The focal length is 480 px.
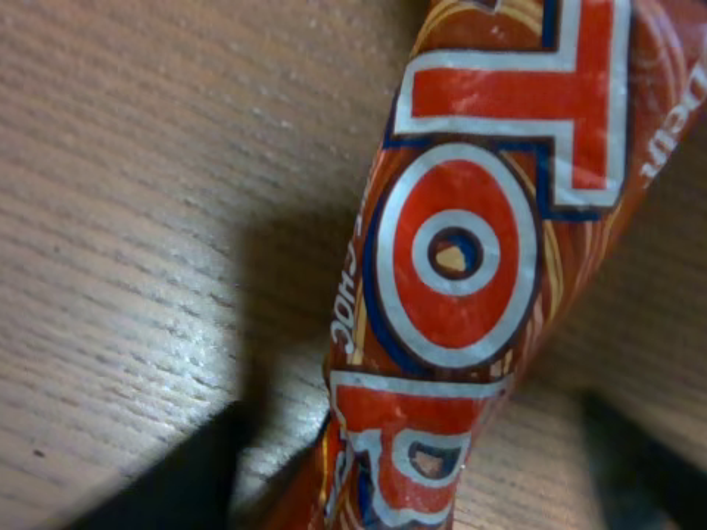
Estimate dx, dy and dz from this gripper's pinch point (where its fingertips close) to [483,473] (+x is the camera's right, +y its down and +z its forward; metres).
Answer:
(0.020, 0.011, 0.008)

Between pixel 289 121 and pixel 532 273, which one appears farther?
pixel 289 121

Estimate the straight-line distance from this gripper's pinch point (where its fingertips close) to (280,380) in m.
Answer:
0.03

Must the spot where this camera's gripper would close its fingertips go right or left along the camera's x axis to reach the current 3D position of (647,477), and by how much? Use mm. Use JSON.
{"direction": "right", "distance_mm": 32}

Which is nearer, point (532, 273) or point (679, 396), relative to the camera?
point (532, 273)

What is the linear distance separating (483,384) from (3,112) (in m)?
0.10

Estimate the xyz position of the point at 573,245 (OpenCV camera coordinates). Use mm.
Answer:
(28, -3, 59)

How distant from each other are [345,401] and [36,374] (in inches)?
2.88

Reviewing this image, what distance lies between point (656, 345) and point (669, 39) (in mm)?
66

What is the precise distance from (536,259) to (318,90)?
52mm

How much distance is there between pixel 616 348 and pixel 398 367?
59 mm

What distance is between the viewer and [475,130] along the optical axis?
58 mm

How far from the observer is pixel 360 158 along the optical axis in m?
0.09

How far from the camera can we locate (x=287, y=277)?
0.315 feet

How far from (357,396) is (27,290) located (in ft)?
0.24

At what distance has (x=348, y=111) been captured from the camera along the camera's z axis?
0.293 feet

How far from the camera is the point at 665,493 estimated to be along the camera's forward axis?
58mm

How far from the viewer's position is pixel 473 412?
6.3 centimetres

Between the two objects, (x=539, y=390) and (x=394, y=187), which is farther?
(x=539, y=390)

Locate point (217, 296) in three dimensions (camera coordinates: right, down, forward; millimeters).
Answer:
(-27, 6, 98)

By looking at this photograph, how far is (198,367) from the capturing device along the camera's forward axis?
101mm

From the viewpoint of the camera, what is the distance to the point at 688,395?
9.7cm

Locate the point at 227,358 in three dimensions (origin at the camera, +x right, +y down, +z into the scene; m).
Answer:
(-0.025, 0.019, 0.100)

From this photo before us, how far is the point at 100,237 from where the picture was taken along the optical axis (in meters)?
0.10
